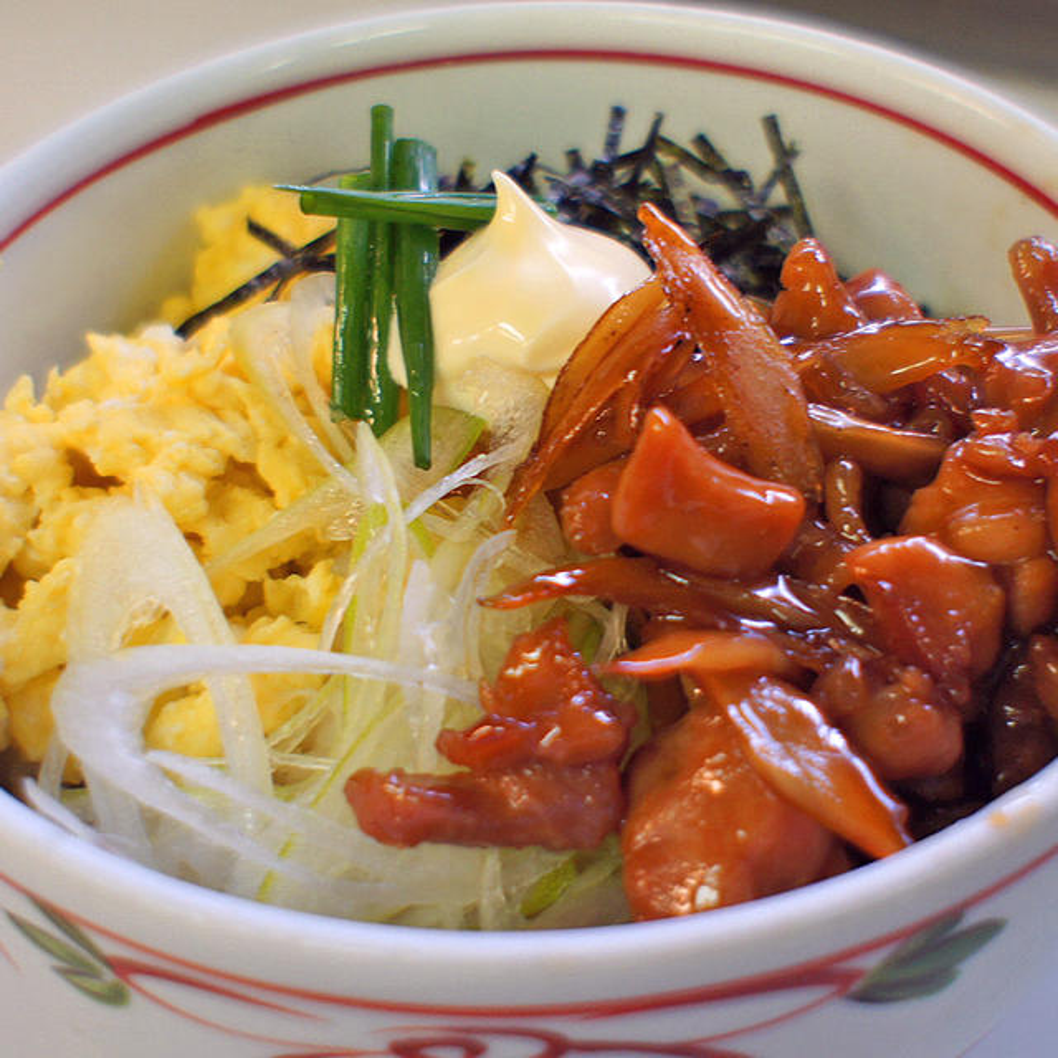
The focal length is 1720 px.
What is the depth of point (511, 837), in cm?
16.6
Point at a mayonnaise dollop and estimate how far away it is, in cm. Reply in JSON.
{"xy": [521, 295], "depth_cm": 20.8}
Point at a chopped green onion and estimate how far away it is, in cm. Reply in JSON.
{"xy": [381, 280], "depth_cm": 21.5}
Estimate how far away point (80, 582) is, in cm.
18.5
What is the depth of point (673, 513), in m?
0.17
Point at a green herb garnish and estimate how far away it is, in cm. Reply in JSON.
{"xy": [417, 288], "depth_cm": 21.2}
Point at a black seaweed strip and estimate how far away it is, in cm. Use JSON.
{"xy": [260, 283], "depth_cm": 23.8}
